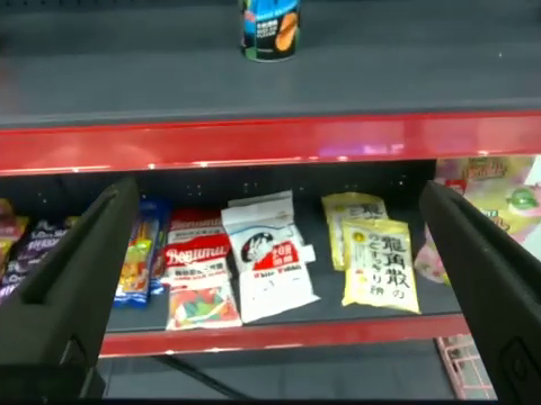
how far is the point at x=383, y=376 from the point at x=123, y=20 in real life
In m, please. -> Roughly 0.953 m in a straight line.
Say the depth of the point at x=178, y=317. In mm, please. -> 610 mm.
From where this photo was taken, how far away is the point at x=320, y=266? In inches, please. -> The point at x=320, y=266 sits about 27.6 in away.
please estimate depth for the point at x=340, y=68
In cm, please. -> The camera is 38.2 cm from the point at x=340, y=68.
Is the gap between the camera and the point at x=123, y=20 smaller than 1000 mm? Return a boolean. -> true
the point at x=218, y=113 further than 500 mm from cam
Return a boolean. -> false
